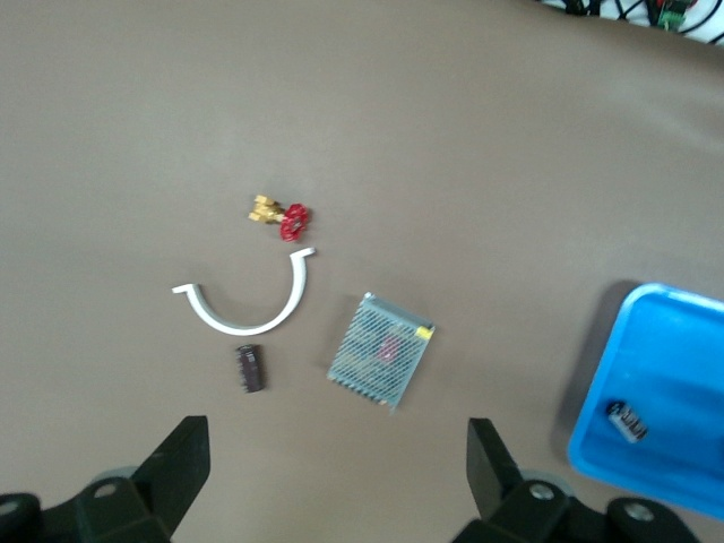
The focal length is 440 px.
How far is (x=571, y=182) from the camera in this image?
0.564m

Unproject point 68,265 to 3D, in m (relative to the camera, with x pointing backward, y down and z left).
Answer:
(-0.630, -0.016, 0.431)

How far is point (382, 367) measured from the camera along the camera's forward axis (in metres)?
0.577

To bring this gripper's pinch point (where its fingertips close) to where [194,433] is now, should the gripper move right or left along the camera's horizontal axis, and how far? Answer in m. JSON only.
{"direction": "left", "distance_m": 0.044}

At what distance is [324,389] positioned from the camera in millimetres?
616

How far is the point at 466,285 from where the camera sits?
0.587m

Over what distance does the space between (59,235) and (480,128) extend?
0.609 m

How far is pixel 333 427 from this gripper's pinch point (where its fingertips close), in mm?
481

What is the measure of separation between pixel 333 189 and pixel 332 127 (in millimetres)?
82

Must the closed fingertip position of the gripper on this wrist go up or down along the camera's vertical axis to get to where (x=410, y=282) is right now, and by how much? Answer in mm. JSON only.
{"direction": "up", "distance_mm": 54}

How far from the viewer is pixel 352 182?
1.928ft

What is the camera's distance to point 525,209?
0.572m

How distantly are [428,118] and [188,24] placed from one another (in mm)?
348

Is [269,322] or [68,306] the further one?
[68,306]

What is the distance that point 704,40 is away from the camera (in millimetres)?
536

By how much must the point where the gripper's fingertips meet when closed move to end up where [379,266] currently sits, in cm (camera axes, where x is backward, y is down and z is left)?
(-43.0, -7.6, -2.9)

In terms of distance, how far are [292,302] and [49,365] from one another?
389 millimetres

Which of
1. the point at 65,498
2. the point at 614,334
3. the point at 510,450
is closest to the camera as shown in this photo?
the point at 614,334

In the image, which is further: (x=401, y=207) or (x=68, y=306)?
(x=68, y=306)

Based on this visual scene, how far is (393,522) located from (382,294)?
0.329 m

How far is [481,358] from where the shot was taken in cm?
59.4

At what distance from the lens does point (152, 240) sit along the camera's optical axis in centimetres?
61.7

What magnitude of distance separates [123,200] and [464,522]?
0.662m

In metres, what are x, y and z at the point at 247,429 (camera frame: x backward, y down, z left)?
(-0.631, 0.221, 0.171)

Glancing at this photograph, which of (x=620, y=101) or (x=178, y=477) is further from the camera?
(x=620, y=101)

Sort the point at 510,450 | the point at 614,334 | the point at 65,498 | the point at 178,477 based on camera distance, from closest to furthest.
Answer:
the point at 178,477 < the point at 614,334 < the point at 510,450 < the point at 65,498

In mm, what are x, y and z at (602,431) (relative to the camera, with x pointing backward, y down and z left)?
(-588, 210, -320)
